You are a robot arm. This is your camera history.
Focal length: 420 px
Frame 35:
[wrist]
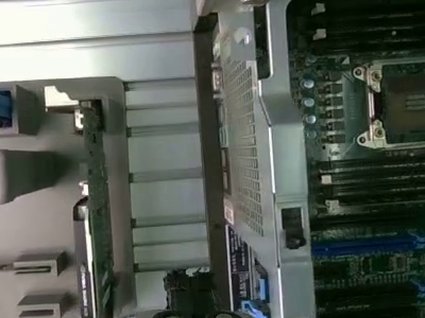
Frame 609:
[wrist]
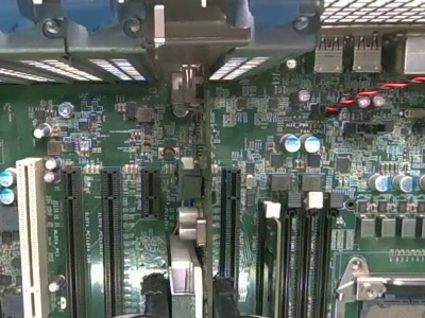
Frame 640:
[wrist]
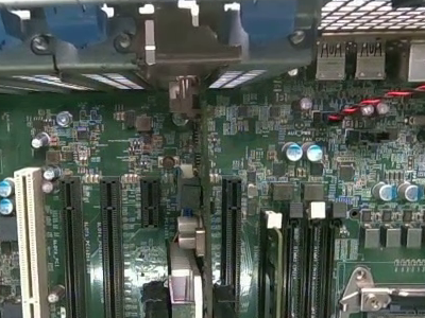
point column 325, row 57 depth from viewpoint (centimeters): 19.5
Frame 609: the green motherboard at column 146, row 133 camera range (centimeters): 21.2
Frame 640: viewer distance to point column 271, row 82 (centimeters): 21.0
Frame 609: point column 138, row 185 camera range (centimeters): 21.4
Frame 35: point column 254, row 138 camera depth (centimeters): 23.3
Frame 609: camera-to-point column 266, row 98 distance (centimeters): 21.5
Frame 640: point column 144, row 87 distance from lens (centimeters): 18.1
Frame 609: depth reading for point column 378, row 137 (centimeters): 22.2
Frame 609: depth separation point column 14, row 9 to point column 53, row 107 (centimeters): 11.9
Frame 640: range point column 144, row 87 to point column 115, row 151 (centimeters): 4.3
